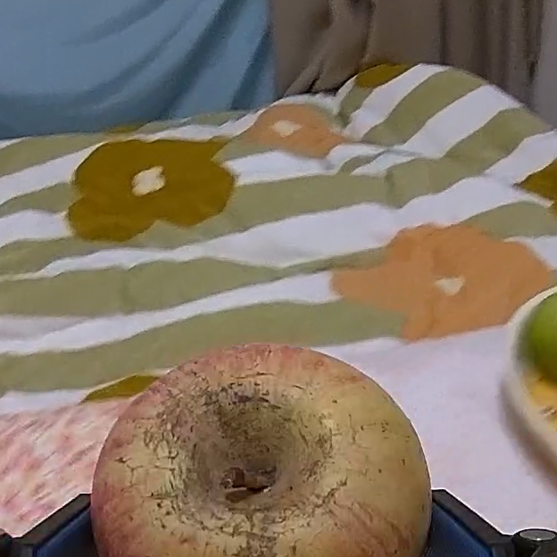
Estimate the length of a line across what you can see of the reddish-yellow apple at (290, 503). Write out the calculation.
Real size ≈ 6.5 cm
Endpoints: (91, 503), (429, 503)
Size in pixels = 429 - 91 = 338 px
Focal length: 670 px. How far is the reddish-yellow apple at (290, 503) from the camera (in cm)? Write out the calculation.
Distance = focal length · real size / size in pixels = 670 · 6.5 / 338 = 12.9 cm
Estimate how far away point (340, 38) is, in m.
1.21
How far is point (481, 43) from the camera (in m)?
1.40
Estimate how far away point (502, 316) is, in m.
0.74
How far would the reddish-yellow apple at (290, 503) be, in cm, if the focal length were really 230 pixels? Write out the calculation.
Distance = focal length · real size / size in pixels = 230 · 6.5 / 338 = 4.4 cm
